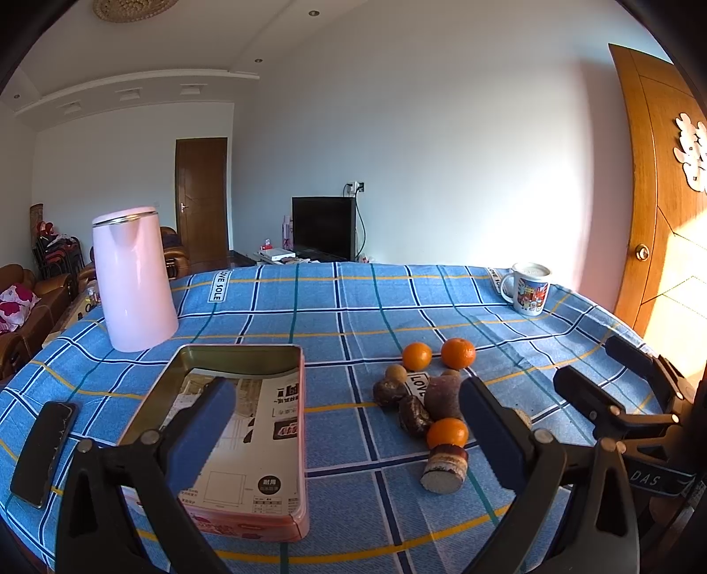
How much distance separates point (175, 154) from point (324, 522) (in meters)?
4.644

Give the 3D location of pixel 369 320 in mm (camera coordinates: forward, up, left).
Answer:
(457, -31, -40)

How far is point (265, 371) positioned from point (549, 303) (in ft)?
1.978

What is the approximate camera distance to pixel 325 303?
0.495 m

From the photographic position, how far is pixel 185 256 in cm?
290.8

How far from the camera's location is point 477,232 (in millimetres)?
1267

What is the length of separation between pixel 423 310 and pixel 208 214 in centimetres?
436.8

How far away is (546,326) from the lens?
17.32 inches

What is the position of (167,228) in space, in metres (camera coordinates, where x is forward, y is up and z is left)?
(3.140, 1.058, 2.538)

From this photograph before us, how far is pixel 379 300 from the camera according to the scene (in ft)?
1.678

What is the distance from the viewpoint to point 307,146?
2.155 meters

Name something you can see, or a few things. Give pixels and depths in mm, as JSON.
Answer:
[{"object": "open pink tin", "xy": [248, 424], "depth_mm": 233}]

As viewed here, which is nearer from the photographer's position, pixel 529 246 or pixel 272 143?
pixel 529 246

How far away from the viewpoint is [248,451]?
201mm

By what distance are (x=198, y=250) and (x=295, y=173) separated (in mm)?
2472

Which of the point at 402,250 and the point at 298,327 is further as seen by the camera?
the point at 402,250

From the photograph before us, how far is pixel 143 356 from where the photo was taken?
12.43 inches

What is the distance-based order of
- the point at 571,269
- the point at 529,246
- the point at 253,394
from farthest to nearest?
the point at 529,246 > the point at 571,269 > the point at 253,394
